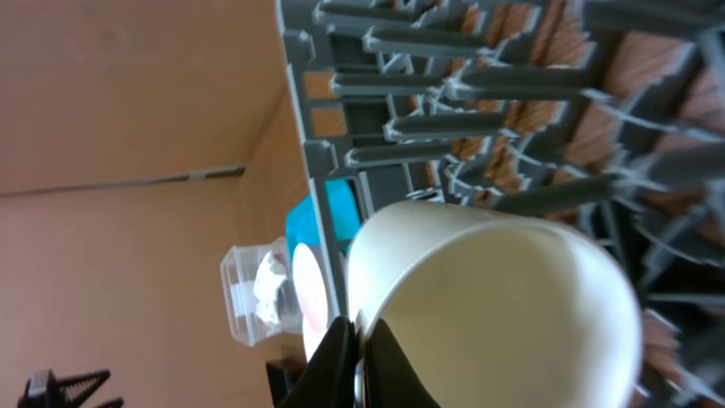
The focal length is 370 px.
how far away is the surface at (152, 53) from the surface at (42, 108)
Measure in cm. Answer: 20.3 cm
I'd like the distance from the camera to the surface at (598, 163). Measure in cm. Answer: 18.7 cm
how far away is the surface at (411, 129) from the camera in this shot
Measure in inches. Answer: 7.6 in
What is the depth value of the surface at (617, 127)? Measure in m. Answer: 0.150 m
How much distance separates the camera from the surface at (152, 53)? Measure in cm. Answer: 44.6 cm
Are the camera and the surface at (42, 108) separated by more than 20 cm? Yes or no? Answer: Yes
